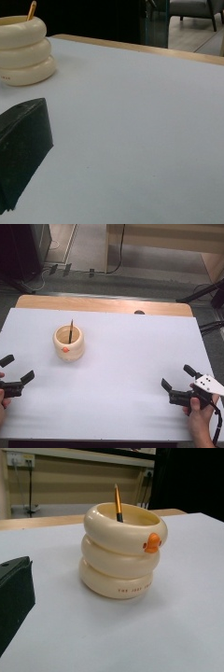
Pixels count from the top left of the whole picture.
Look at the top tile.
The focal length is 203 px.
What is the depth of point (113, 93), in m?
0.319
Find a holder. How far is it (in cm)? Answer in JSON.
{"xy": [17, 49], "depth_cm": 31.4}
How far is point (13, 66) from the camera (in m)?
0.324
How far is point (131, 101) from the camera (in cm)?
29.7
